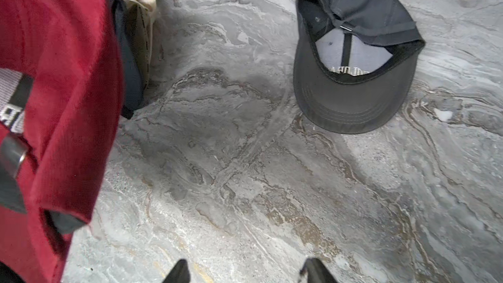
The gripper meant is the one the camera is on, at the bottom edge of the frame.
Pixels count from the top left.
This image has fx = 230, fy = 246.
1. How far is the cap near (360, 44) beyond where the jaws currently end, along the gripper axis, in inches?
Something like 13.6 in.
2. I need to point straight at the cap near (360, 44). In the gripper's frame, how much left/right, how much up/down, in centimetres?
Move 17.9 cm right and 4.7 cm up.
